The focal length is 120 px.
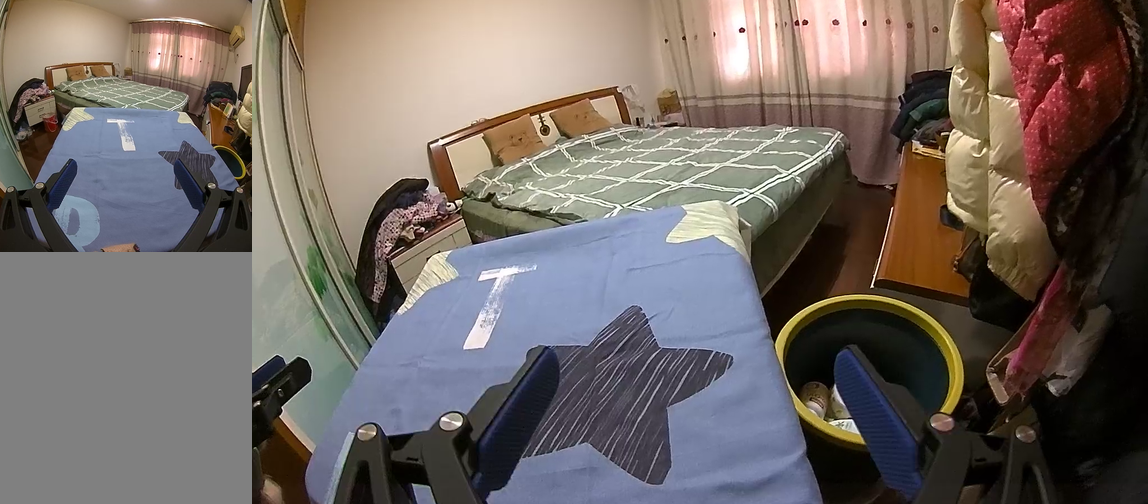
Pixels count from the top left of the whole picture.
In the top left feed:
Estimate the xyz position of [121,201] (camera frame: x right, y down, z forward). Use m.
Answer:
(-0.008, 0.160, 0.218)

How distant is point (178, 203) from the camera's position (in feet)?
0.695

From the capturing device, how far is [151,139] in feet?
1.408

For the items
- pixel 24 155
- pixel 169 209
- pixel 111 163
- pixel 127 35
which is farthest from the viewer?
pixel 127 35

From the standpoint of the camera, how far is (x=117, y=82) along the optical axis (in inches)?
100.09

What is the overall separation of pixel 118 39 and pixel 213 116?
3.278m

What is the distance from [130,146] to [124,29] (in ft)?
13.212

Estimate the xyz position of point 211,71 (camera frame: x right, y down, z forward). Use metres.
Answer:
(2.181, -1.397, 2.209)

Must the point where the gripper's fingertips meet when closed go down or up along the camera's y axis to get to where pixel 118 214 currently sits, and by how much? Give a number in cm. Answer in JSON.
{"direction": "down", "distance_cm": 13.9}

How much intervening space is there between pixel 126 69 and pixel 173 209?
3.928 metres

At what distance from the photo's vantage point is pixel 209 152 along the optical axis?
0.371 metres

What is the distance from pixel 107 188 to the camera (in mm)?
244

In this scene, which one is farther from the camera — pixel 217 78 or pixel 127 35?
pixel 127 35

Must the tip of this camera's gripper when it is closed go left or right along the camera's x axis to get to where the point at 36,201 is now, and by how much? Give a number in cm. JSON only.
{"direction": "left", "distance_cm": 5.0}

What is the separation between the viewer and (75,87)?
74.03 inches

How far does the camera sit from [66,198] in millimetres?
204

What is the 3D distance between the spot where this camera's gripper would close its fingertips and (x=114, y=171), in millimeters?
181

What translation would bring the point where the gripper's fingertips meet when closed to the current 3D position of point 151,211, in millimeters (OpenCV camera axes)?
(58, 140, 69)

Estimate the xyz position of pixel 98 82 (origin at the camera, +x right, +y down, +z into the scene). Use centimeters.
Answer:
(-56.3, -88.7, 229.4)

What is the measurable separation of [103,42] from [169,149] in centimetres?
325.7

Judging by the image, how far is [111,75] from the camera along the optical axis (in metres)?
3.146

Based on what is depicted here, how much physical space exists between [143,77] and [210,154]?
136.41 inches

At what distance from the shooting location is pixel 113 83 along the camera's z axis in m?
2.458

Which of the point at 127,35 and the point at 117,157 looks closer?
the point at 117,157

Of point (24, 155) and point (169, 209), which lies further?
point (24, 155)

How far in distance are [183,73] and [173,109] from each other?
2135 mm

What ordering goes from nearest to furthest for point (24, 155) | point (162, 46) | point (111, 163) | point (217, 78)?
point (111, 163)
point (24, 155)
point (217, 78)
point (162, 46)
